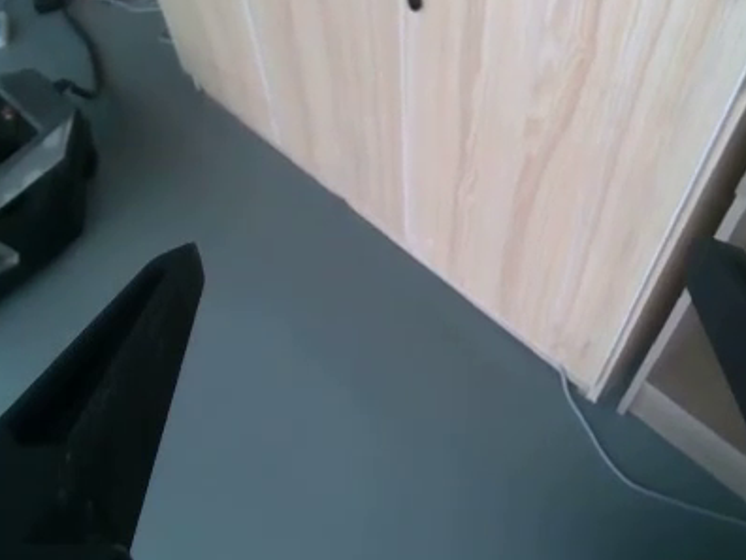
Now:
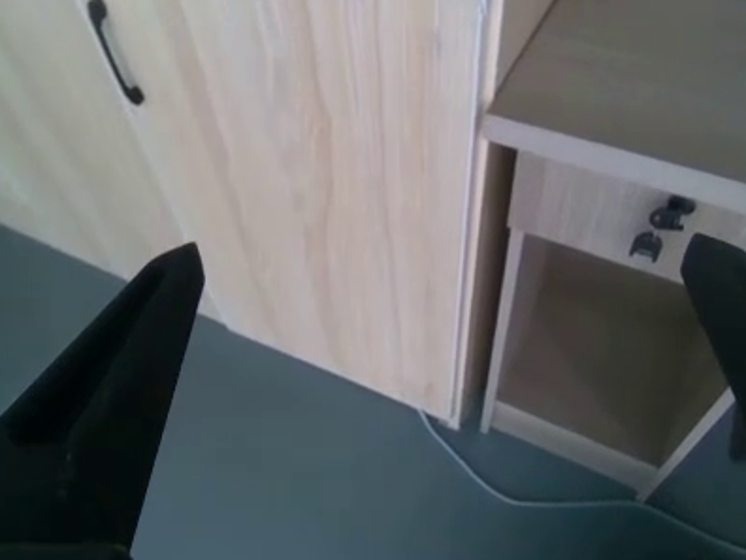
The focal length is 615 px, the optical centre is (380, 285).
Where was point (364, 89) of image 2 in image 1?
[644, 25]
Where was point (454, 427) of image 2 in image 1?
[592, 399]
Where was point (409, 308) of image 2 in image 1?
[600, 258]
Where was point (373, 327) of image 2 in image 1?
[554, 271]
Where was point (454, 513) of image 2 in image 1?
[571, 475]
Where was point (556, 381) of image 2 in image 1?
[714, 382]
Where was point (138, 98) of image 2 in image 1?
[417, 5]
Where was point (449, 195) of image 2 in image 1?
[689, 145]
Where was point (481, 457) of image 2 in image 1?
[612, 436]
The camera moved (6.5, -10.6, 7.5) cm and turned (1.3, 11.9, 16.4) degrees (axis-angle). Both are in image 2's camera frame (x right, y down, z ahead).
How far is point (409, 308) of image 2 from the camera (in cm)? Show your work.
Match in image 1: (600, 258)
Lens distortion: small
Corrected for the turn = (600, 258) rotated by (-1.3, -11.9, -16.4) degrees = (452, 232)
Disparity in y = 232 - 308 = -76 px
Pixels from centre = 232 - 285 = -53 px
Depth = (focal length * move down - pixels from centre * move ahead) / disparity = (615 * (-10.6) - (-53) * 7.5) / (-76) = (-6519 - (-397.5)) / (-76) = -6121.5 / (-76) = 80.5 cm
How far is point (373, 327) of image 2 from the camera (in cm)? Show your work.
Match in image 1: (554, 271)
Lens distortion: small
Corrected for the turn = (554, 271) rotated by (-1.3, -11.9, -16.4) degrees = (415, 256)
Disparity in y = 256 - 327 = -71 px
Pixels from centre = 256 - 285 = -29 px
Depth = (focal length * move down - pixels from centre * move ahead) / disparity = (615 * (-10.6) - (-29) * 7.5) / (-71) = (-6519 - (-217.5)) / (-71) = -6301.5 / (-71) = 88.8 cm
